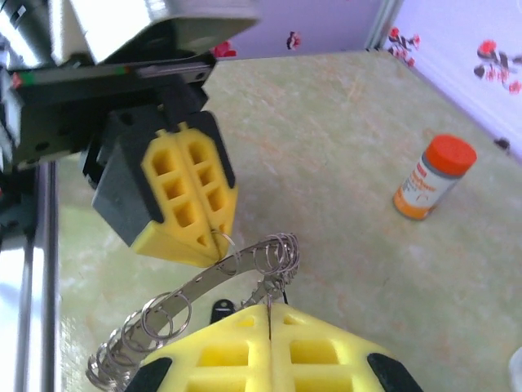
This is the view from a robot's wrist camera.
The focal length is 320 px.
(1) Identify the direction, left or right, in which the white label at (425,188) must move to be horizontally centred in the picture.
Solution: Left.
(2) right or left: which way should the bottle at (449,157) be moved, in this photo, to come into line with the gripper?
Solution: Left.
